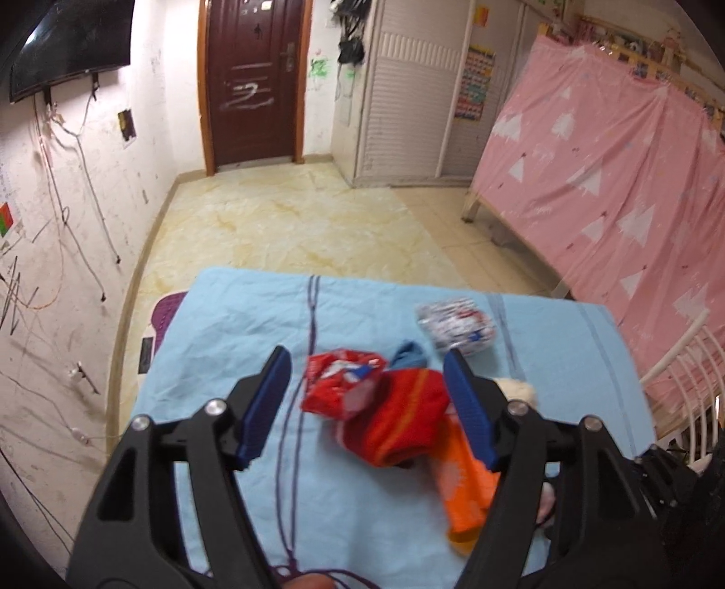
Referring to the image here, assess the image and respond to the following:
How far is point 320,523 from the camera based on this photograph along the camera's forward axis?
0.136m

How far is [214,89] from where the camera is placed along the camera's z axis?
5.201ft

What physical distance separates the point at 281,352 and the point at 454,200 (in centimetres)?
231.7

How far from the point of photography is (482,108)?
1909 millimetres

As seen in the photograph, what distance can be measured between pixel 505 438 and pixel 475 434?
0.013m

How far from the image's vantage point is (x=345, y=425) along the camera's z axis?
172 mm

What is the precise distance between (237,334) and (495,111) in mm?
2688

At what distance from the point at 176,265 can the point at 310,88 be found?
1.740 meters

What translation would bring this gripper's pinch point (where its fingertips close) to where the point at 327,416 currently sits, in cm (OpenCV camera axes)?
(-2.5, 4.7, 3.2)

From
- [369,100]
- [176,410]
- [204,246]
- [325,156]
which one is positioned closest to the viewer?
[176,410]

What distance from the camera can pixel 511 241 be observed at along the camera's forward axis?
173.8cm

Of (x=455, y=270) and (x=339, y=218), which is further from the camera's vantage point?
(x=339, y=218)

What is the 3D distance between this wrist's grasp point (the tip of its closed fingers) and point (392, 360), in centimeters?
9.8

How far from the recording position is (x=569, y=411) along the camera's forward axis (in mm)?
212

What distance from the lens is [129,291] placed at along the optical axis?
1.032 m

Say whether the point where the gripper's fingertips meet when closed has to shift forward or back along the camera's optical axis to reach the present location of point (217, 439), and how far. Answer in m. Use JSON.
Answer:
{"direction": "back", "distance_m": 0.071}

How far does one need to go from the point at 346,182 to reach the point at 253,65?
4.354ft

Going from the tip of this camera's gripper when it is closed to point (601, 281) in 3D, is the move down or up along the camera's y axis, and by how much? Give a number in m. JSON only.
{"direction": "up", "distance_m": 0.060}

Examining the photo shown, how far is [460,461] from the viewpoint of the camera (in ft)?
0.508

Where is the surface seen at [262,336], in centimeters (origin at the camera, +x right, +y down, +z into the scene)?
(-9.4, 4.5, 23.6)

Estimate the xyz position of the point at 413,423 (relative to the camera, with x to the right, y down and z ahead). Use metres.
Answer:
(0.028, 0.084, 0.155)

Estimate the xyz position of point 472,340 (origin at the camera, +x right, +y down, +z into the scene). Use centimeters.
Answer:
(9.2, 4.7, 23.0)

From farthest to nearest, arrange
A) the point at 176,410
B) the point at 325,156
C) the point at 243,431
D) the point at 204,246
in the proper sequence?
1. the point at 325,156
2. the point at 204,246
3. the point at 176,410
4. the point at 243,431

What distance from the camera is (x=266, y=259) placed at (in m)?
1.414

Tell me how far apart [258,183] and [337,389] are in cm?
222.0

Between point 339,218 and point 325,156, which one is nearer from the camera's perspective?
point 339,218
